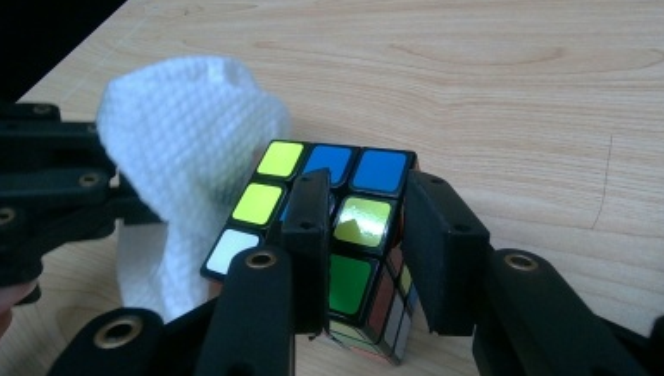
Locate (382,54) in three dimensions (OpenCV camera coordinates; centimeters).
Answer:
(3.2, -8.6, 24.1)

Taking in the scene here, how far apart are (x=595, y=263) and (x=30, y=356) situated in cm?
26.5

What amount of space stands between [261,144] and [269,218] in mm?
37

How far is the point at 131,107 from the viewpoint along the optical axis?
11.6 cm

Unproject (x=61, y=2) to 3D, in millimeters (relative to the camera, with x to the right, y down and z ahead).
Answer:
(-335, -229, 457)

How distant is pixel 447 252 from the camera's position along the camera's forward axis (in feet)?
0.235

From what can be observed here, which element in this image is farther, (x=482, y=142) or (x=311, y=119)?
(x=311, y=119)

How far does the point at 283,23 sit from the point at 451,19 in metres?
0.136

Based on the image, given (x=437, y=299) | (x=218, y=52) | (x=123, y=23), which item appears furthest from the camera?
(x=123, y=23)

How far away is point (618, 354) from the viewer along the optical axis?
49mm

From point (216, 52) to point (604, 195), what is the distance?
28.8cm

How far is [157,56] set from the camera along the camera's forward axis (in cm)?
34.7

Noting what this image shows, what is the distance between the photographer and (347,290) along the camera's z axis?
8.5 centimetres

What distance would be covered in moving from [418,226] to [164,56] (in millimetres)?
336

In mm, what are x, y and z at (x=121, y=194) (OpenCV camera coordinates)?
(-65, 2, 115)

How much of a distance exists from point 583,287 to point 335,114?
14.8cm

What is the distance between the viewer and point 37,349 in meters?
0.194

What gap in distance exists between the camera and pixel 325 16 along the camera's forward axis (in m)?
0.291

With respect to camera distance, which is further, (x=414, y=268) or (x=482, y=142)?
(x=482, y=142)

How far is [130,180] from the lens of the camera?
11.4 centimetres

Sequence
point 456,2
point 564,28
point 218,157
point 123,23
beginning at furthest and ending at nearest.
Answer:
point 123,23
point 456,2
point 564,28
point 218,157

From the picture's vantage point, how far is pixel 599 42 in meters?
0.191

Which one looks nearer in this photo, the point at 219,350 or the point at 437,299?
the point at 219,350
